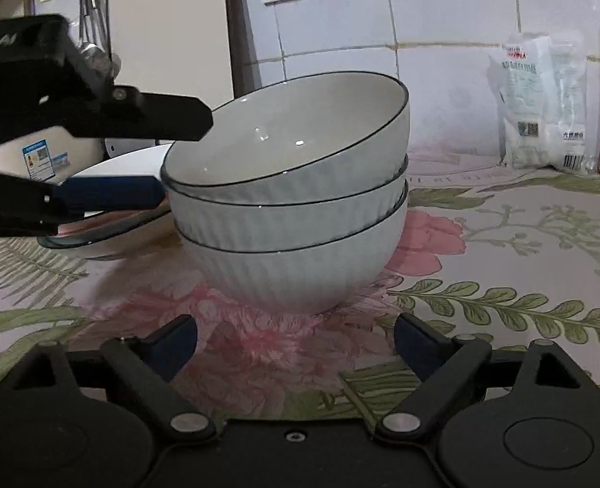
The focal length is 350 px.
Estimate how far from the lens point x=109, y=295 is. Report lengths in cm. 23.7
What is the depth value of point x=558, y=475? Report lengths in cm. 3.6
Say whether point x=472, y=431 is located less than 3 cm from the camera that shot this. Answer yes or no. no
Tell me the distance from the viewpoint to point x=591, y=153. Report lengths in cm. 30.9
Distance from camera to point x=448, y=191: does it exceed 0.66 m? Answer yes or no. no
